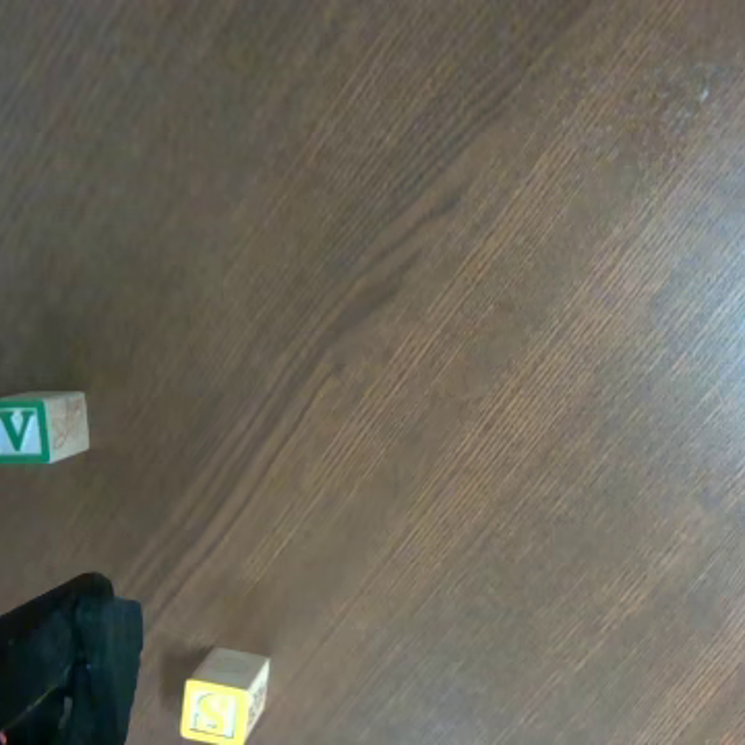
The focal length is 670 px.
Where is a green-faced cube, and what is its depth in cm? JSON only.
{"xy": [34, 421], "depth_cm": 30.4}
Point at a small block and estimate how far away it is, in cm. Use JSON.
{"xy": [228, 683], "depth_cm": 31.4}
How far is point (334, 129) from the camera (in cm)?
30.8
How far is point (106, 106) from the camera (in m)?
0.32
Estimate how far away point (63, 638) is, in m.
0.08
